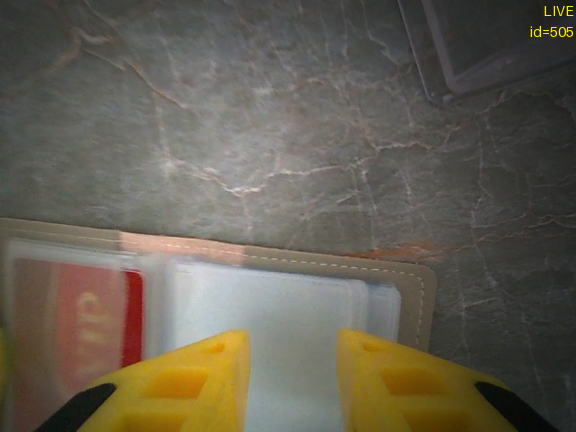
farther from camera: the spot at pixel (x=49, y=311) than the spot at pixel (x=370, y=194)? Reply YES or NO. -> YES
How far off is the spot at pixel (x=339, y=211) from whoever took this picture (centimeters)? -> 10.9
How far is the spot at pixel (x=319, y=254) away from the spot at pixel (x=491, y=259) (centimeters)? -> 5.1
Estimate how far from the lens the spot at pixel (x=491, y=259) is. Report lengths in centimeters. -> 10.3
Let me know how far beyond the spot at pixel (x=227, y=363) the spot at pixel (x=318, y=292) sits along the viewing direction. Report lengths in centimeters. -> 3.9
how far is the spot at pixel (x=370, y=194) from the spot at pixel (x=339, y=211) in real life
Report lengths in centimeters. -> 1.1
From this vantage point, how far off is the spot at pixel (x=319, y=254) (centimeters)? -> 11.1
